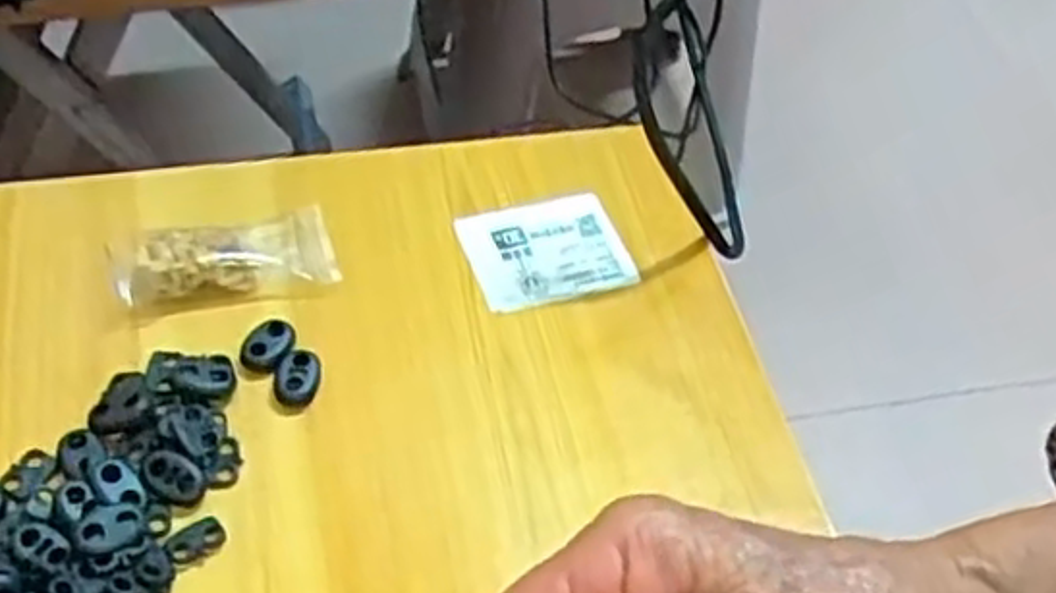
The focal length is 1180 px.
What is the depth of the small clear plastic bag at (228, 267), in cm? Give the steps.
Edge pixels: (114, 279), (332, 245)
True size ≈ 8.1 cm
Size in pixels = √((332 − 114)² + (279 − 245)²) = 221 px
Depth = focal length × true size ÷ size in pixels = 1180 × 8.1 ÷ 221 = 43.2 cm
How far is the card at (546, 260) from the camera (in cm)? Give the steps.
Edge pixels: (470, 267), (620, 234)
True size ≈ 5.9 cm
Size in pixels = √((620 − 470)² + (267 − 234)²) = 154 px
Depth = focal length × true size ÷ size in pixels = 1180 × 5.9 ÷ 154 = 45.2 cm
